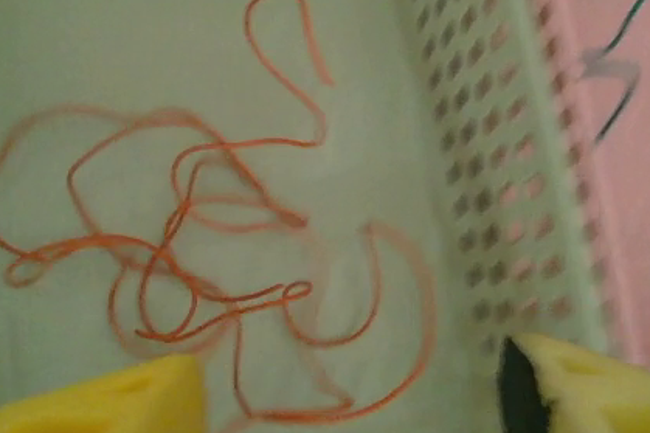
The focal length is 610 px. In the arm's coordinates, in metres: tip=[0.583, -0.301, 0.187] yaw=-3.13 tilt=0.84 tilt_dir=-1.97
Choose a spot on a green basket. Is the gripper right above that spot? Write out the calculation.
Green basket: pixel (472, 62)
Going straight down, the gripper lands at: (191, 347)
Offset right in the image ≈ 0.100 m
Offset up in the image ≈ 0.112 m
Image right, in the arm's axes = (cos(yaw), sin(yaw)) = (cos(-3.13), sin(-3.13)) = (-1.000, -0.012)
Image up, in the arm's axes = (-sin(yaw), cos(yaw)) = (0.012, -1.000)
Move = offset right × image right + offset up × image up = 0.100 × (-1.000, -0.012) + 0.112 × (0.012, -1.000) = (-0.099, -0.113) m
Target = tip + move = (0.583, -0.301) + (-0.099, -0.113) = (0.484, -0.414) m
Length of the move = √((-0.099)² + (-0.113)²) = 0.150 m
Lined up (within 0.02 m)? 0.150 ≥ 0.02, so no
